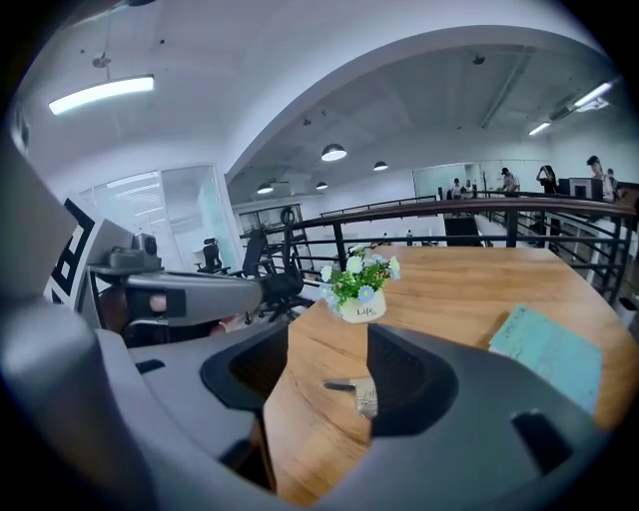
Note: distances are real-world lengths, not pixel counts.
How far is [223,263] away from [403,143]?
6205mm

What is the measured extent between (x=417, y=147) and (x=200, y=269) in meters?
7.102

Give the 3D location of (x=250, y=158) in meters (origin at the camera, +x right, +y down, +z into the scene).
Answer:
(-1.105, -1.438, 1.928)

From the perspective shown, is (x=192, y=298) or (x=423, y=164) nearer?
(x=192, y=298)

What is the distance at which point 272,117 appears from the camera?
121.2 cm

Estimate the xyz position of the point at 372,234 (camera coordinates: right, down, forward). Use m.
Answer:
(1.752, -0.671, 5.133)

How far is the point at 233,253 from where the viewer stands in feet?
8.375

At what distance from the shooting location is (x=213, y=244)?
3006 mm

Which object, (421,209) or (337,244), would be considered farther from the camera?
(337,244)

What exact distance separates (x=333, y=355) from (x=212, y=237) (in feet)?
12.717

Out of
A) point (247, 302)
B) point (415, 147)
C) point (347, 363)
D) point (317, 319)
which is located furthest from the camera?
point (415, 147)

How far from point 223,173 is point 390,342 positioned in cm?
315.4

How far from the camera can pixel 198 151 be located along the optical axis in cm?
178.1

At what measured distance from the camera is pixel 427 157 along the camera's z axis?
3725 mm

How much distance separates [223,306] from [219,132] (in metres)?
3.367

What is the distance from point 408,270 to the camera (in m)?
0.542

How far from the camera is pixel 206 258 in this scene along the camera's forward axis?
299.1 cm

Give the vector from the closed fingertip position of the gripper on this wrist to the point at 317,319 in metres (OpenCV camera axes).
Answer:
(-0.010, 0.136, 0.298)

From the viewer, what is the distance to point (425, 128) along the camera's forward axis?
3133 mm

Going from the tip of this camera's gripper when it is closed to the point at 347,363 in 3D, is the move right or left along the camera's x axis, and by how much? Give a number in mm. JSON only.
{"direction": "right", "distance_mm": 56}

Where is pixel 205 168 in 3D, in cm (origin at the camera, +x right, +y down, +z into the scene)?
(-203.9, -147.0, 200.5)

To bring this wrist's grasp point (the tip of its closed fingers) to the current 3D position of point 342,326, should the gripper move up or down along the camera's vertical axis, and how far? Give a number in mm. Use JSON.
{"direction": "down", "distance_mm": 134}

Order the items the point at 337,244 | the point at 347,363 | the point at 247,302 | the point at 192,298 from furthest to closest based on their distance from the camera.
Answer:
the point at 337,244, the point at 347,363, the point at 247,302, the point at 192,298

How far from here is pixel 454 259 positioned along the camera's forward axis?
51.7 cm

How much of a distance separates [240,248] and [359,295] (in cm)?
279.1

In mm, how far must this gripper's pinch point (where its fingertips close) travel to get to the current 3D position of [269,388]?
53

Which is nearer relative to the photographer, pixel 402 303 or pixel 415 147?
pixel 402 303
